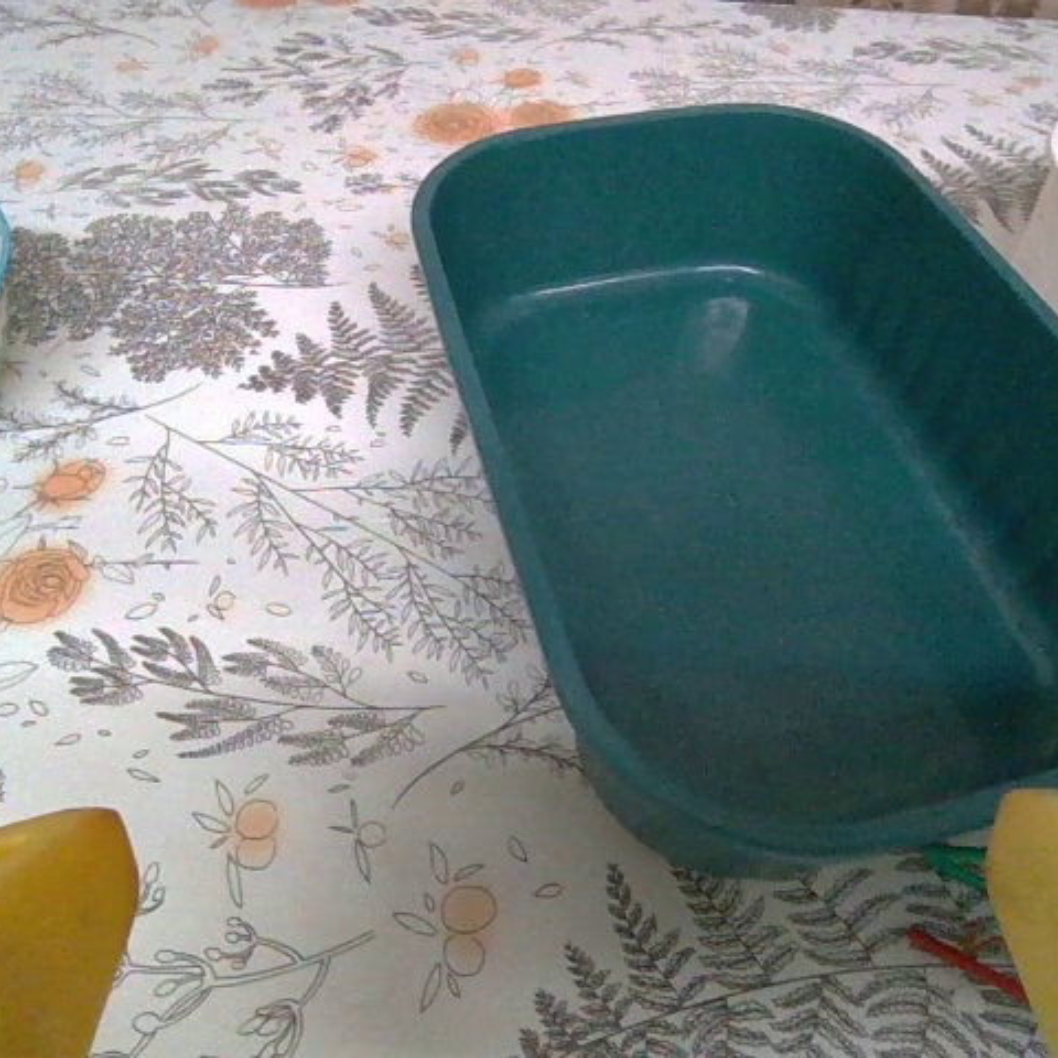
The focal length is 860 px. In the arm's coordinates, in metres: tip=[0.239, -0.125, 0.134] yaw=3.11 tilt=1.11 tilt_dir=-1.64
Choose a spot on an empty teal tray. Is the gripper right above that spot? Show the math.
Empty teal tray: pixel (494, 472)
Spot straight below the gripper: (523, 1019)
Offset right in the image ~ -0.009 m
Offset up in the image ~ 0.101 m
Image right, in the arm's axes = (cos(yaw), sin(yaw)) = (cos(3.11), sin(3.11)) = (-1.000, 0.032)
Image up, in the arm's axes = (-sin(yaw), cos(yaw)) = (-0.032, -1.000)
Move = offset right * image right + offset up * image up = -0.009 * (-1.000, 0.032) + 0.101 * (-0.032, -1.000) = (0.006, -0.101) m
Target = tip + move = (0.239, -0.125) + (0.006, -0.101) = (0.245, -0.226) m
Distance to move = sqrt(0.006**2 + (-0.101)**2) = 0.101 m
Lined up (within 0.02 m)? 0.101 >= 0.02, so no
